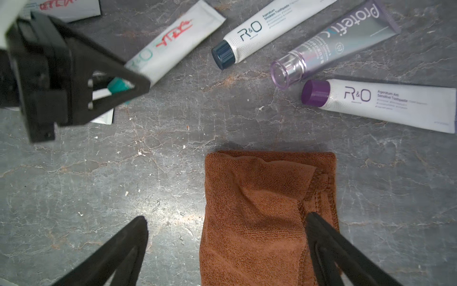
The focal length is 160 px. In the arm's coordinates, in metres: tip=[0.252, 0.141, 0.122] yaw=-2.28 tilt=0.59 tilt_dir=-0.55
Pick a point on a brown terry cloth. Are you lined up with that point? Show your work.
Brown terry cloth: pixel (264, 189)
Where the gripper would land: (233, 200)
Gap right in the image ≈ 0.032 m
Gap up in the image ≈ 0.012 m
Image right, in the arm's axes = (cos(yaw), sin(yaw)) = (cos(-2.28), sin(-2.28)) = (-0.651, -0.759)
Image up, in the arm's axes = (-sin(yaw), cos(yaw)) = (0.759, -0.651)
Move = gap right × image right + gap up × image up = 0.032 × (-0.651, -0.759) + 0.012 × (0.759, -0.651) = (-0.012, -0.032) m
Target = tip + move = (0.252, 0.141) + (-0.012, -0.032) = (0.240, 0.109) m
Distance to move = √((-0.012)² + (-0.032)²) = 0.034 m
Lined up (within 0.02 m)? 0.034 ≥ 0.02, so no
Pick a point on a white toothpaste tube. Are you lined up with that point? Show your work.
White toothpaste tube: pixel (413, 105)
Where the gripper would land: (233, 200)
Gap right in the image ≈ 0.202 m
Gap up in the image ≈ 0.098 m
Image right, in the arm's axes = (cos(yaw), sin(yaw)) = (cos(-2.28), sin(-2.28)) = (-0.651, -0.759)
Image up, in the arm's axes = (-sin(yaw), cos(yaw)) = (0.759, -0.651)
Move = gap right × image right + gap up × image up = 0.202 × (-0.651, -0.759) + 0.098 × (0.759, -0.651) = (-0.057, -0.217) m
Target = tip + move = (0.252, 0.141) + (-0.057, -0.217) = (0.195, -0.076) m
Distance to move = √((-0.057)² + (-0.217)²) = 0.224 m
Lined up (within 0.02 m)? 0.224 ≥ 0.02, so no
